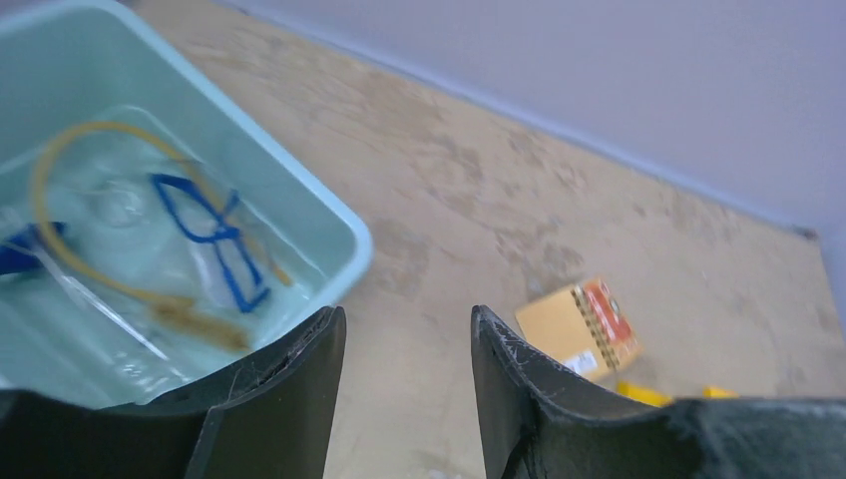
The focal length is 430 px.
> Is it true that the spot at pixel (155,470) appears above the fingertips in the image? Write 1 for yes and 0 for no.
0.
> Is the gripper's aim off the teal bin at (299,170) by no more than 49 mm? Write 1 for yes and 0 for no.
0
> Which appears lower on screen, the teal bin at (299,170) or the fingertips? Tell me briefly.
In the picture, the fingertips appear lower than the teal bin at (299,170).
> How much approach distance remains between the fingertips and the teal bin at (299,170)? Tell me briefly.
Close to 168 mm.
